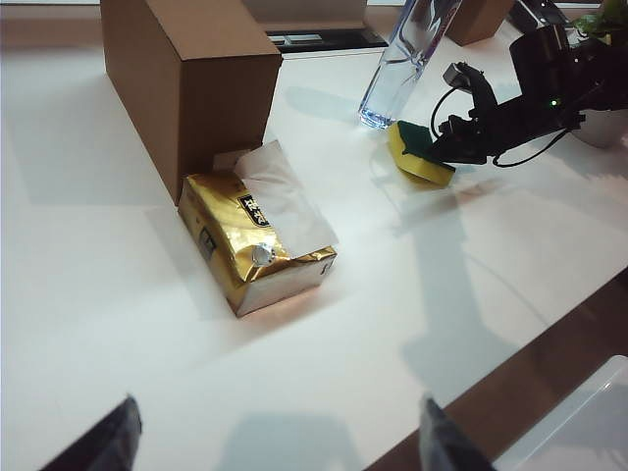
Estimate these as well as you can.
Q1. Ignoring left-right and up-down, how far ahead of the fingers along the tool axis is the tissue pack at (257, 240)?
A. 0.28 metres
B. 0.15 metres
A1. A. 0.28 metres

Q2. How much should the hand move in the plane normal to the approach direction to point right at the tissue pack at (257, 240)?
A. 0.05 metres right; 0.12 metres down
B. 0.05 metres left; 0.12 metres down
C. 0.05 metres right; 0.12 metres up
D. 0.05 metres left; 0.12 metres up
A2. B. 0.05 metres left; 0.12 metres down

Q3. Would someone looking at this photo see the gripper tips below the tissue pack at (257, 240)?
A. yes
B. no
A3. A. yes

